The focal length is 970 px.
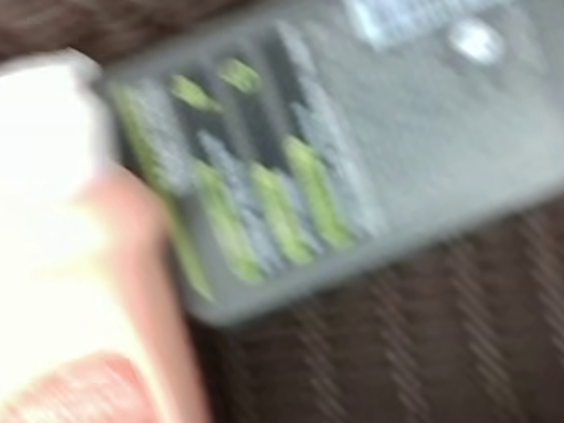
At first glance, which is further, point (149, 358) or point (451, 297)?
point (451, 297)

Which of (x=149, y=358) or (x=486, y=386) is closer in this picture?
(x=149, y=358)

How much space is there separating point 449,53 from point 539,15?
0.020 m

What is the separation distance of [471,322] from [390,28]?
3.13 inches

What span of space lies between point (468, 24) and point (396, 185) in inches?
1.44

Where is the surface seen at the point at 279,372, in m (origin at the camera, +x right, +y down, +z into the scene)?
(-0.001, 0.040, 0.243)

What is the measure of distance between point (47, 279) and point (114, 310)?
14 mm

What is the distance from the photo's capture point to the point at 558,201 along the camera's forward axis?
0.240 meters

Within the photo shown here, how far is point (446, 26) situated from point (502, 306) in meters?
0.075

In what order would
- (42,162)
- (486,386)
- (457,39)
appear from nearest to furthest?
(42,162), (457,39), (486,386)

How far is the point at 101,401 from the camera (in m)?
0.192

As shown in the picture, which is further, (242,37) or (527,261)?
(527,261)

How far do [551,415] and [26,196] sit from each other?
0.455ft

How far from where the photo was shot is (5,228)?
0.185 m

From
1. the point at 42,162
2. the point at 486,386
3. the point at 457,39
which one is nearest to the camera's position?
the point at 42,162

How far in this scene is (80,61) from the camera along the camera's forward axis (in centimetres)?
18.9

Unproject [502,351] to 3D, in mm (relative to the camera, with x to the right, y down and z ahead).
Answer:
(55, 35, 241)

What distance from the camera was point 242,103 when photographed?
0.206 m

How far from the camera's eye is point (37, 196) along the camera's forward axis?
0.602 feet

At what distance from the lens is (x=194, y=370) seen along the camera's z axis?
204 mm

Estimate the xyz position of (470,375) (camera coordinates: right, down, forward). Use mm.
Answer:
(47, 41, 241)

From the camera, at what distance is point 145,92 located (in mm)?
209

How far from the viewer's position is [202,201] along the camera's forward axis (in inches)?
8.12
